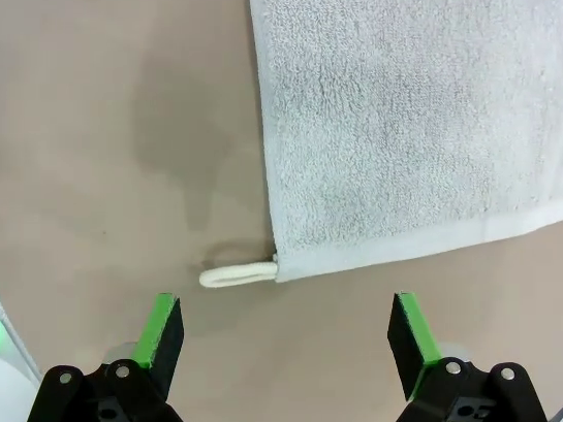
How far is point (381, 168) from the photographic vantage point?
0.17 metres

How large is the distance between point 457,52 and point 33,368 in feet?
1.65

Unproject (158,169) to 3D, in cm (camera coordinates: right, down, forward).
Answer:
(-5.2, -1.7, 15.3)

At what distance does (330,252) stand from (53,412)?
143mm

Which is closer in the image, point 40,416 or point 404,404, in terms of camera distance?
point 40,416

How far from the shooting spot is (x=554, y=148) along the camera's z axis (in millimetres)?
184

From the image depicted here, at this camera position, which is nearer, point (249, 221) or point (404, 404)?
point (249, 221)

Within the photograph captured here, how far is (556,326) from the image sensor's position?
0.27 metres

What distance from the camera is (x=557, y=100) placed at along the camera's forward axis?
0.561ft

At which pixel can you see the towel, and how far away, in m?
(426, 96), 0.159 m

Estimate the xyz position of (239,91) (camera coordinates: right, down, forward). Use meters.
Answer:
(-0.017, -0.048, 0.145)

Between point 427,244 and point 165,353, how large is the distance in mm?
146

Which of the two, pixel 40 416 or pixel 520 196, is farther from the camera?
pixel 520 196

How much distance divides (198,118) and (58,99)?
6.1 centimetres

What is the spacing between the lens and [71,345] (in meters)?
0.19

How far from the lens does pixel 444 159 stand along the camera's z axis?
0.17m

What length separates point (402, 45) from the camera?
147 mm

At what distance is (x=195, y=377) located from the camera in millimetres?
209
